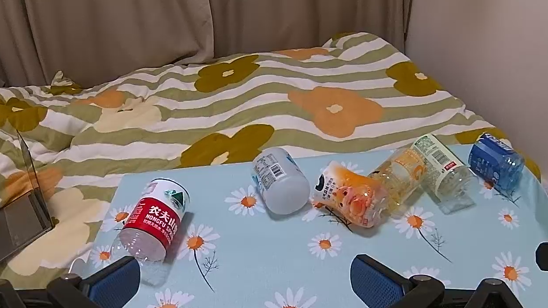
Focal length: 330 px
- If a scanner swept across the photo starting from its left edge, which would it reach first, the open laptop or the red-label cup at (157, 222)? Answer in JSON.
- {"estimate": "the open laptop"}
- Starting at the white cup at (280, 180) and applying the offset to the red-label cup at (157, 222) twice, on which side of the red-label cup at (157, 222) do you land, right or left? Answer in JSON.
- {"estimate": "left"}
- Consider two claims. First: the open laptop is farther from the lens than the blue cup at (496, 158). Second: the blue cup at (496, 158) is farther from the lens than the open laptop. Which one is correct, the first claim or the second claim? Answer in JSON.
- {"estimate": "the first claim"}
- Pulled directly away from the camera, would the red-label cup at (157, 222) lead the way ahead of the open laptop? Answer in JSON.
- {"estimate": "no"}
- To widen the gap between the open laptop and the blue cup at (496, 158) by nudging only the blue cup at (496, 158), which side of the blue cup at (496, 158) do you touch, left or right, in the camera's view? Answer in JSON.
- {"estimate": "left"}
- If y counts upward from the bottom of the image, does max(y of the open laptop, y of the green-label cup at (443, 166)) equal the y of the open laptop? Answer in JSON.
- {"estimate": "no"}
